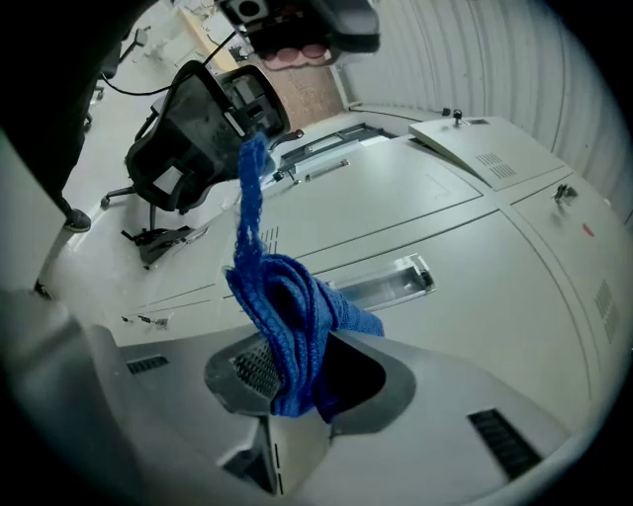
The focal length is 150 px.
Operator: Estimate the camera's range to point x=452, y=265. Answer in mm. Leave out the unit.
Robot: 113
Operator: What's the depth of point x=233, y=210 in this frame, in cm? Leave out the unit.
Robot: 40.9
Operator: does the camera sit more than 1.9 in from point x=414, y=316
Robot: yes
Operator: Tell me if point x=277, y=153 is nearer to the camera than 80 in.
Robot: no
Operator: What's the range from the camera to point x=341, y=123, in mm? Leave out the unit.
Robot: 2924
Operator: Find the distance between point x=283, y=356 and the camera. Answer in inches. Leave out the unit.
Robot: 2.9
